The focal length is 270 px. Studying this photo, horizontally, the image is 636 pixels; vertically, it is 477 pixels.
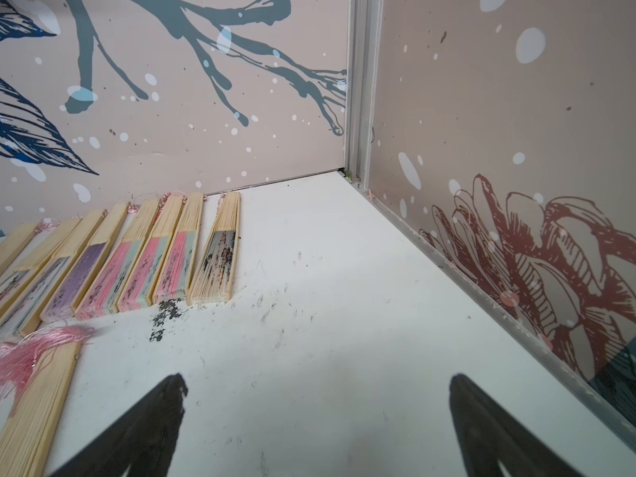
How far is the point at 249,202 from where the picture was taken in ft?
1.356

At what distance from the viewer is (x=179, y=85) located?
0.385 metres

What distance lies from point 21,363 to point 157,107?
1.065 feet

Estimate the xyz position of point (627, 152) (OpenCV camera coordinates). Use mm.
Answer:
(207, -54, 182)

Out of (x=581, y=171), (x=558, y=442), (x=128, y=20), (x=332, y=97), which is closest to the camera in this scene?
(x=558, y=442)

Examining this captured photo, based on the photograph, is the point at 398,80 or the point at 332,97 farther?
the point at 332,97

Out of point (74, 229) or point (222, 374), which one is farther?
point (74, 229)

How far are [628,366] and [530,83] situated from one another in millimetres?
224

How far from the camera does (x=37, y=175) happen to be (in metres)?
0.371

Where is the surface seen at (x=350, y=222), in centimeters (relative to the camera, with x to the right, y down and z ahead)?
(4.4, -2.0, 37.1)

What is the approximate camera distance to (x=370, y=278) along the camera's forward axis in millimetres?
289

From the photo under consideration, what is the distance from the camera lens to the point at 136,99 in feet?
1.231

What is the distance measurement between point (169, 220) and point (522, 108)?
41.3 cm

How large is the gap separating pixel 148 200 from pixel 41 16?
0.721 ft

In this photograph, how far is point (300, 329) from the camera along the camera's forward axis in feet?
0.795

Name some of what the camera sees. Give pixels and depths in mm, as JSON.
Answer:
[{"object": "fans", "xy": [129, 261], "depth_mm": 301}]

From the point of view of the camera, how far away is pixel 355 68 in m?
0.444

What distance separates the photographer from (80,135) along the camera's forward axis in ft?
1.214
